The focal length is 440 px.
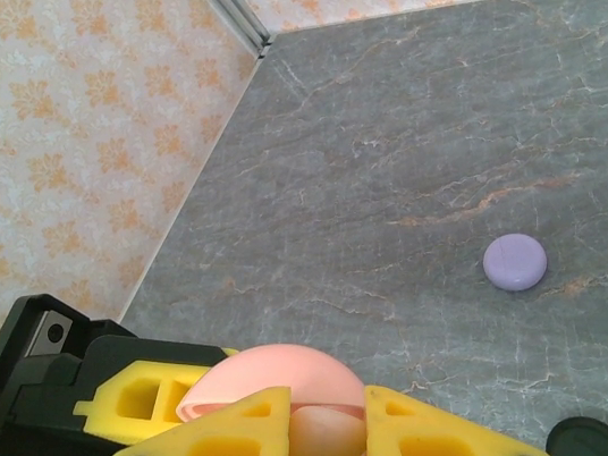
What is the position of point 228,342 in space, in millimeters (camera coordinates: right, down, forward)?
(-86, 131, 512)

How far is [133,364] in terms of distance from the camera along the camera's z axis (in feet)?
0.40

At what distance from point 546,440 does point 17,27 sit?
726mm

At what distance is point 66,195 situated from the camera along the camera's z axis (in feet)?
2.14

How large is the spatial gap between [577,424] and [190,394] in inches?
11.48

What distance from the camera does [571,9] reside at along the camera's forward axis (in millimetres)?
461

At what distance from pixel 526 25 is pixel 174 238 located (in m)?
0.54

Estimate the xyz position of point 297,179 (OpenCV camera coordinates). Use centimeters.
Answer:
(-0.7, -6.2, 57.6)

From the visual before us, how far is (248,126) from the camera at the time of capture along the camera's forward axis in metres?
0.70

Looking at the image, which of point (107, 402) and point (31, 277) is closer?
point (107, 402)

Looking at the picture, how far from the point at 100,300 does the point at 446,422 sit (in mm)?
728

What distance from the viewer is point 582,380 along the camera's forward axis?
303 mm

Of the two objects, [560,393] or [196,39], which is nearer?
[560,393]

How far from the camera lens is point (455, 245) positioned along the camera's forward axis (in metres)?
0.41

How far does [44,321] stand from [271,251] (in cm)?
40.1

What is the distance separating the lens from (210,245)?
2.011 feet

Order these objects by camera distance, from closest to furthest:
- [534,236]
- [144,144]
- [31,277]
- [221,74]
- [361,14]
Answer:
[534,236]
[31,277]
[361,14]
[144,144]
[221,74]

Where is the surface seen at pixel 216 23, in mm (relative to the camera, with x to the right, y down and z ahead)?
(-153, -358, 792)

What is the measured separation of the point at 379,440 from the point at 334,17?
75.2 centimetres

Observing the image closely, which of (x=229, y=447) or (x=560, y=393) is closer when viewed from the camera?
(x=229, y=447)

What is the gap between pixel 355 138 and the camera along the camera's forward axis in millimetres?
551

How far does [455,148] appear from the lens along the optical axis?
461 millimetres

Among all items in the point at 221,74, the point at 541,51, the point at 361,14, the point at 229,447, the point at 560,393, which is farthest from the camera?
the point at 221,74
